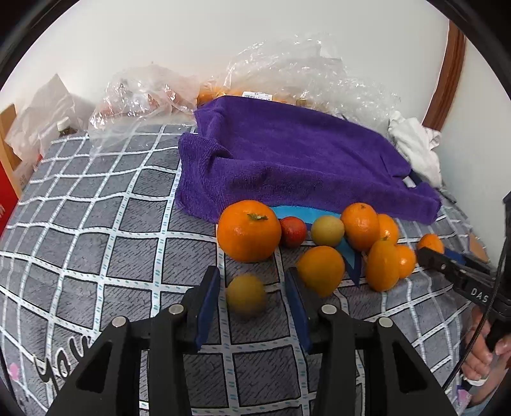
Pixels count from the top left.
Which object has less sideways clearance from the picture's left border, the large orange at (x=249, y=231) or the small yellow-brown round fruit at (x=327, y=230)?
the large orange
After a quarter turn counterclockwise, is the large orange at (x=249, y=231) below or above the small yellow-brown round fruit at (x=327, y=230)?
below
